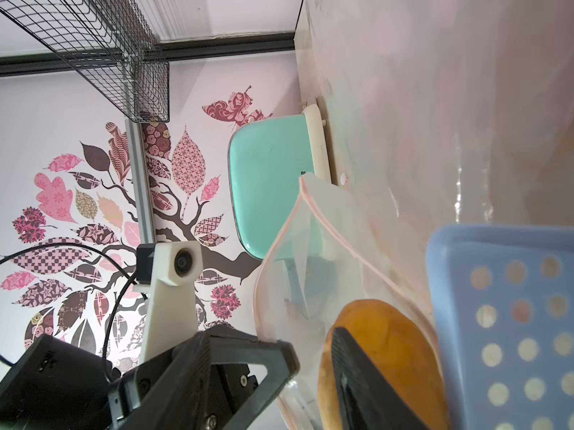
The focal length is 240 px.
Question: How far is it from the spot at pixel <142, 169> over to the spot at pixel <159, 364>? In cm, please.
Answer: 54.9

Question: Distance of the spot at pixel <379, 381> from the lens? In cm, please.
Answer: 7.0

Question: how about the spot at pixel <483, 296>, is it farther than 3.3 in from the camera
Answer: Yes

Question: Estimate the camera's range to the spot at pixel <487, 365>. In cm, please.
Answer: 10.8

